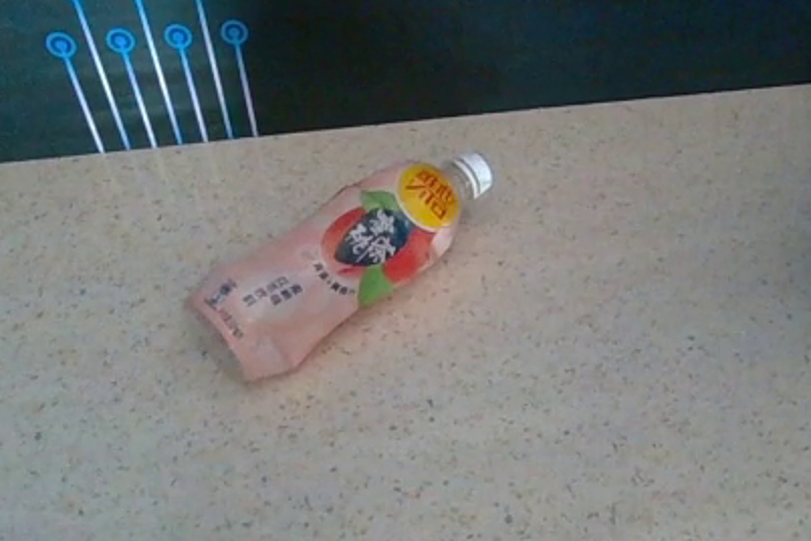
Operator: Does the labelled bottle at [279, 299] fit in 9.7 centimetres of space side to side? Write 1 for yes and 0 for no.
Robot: 1
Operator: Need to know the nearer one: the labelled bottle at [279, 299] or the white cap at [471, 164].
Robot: the labelled bottle
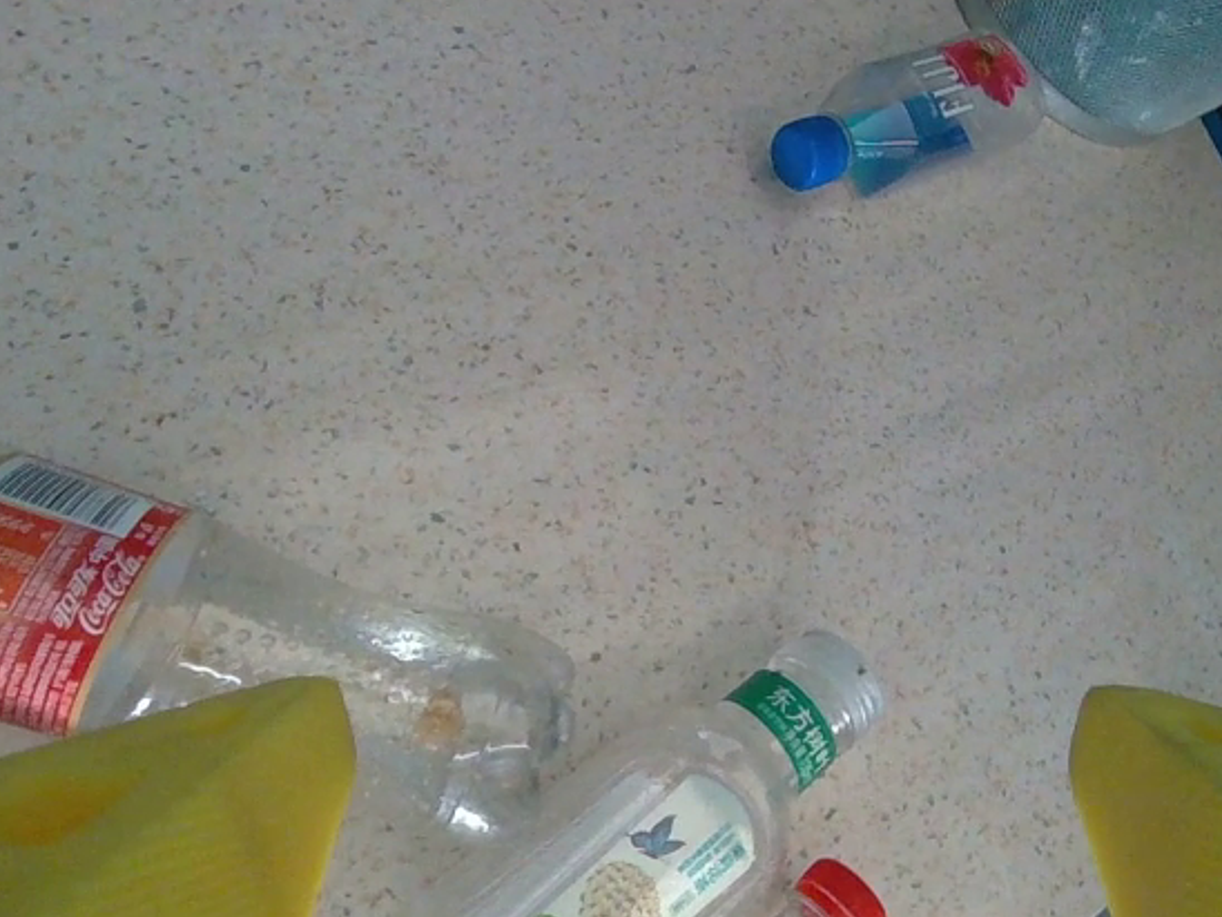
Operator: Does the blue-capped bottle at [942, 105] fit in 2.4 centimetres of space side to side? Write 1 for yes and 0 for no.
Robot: 0
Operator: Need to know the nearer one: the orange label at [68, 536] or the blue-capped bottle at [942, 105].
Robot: the orange label
